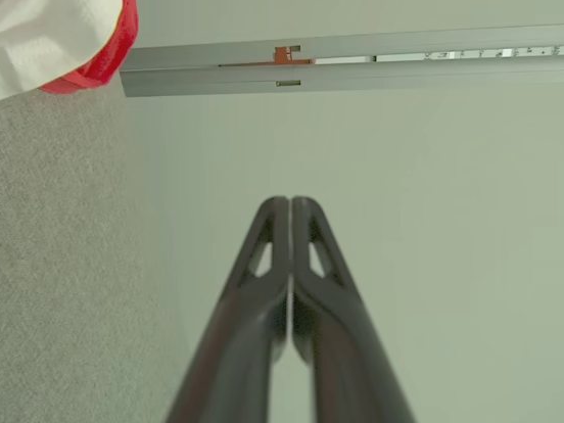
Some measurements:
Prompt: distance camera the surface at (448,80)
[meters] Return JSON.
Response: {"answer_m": 0.688}

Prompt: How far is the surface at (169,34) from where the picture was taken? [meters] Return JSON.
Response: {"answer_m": 0.672}

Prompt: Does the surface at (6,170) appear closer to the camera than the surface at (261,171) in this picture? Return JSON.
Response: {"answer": true}

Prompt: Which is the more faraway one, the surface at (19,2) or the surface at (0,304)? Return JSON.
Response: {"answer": "surface at (0,304)"}

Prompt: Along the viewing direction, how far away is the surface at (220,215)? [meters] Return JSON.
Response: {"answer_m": 0.839}

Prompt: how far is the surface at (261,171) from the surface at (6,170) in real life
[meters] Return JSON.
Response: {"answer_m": 0.569}

